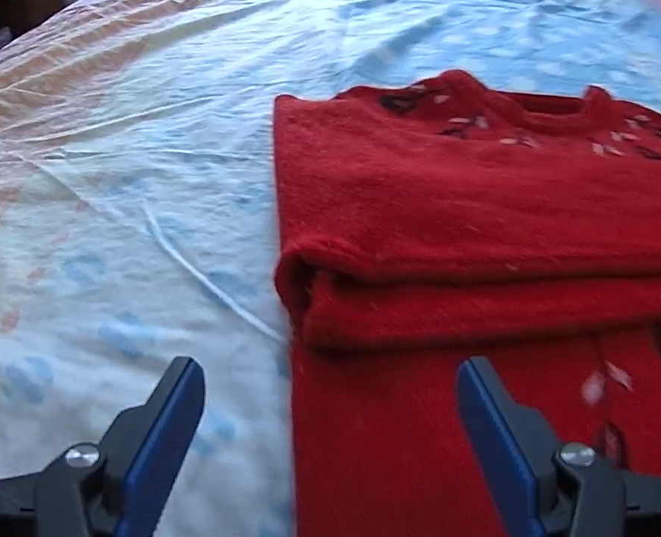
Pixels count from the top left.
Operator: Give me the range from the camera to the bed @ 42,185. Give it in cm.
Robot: 27.3 cm
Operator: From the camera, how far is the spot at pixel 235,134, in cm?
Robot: 31.0 cm
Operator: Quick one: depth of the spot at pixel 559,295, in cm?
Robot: 19.1 cm
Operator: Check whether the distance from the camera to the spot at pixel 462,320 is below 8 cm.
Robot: no
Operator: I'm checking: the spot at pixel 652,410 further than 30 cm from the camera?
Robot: no
